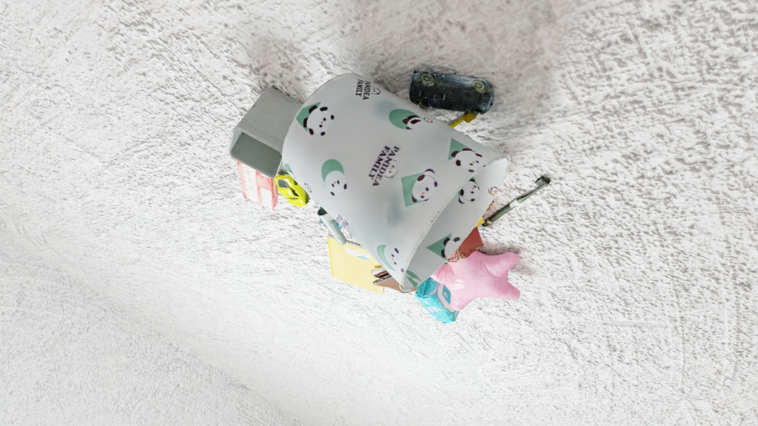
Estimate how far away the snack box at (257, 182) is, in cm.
115.2
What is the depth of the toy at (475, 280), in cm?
108.9
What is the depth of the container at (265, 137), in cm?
91.6
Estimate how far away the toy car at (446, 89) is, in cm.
76.0
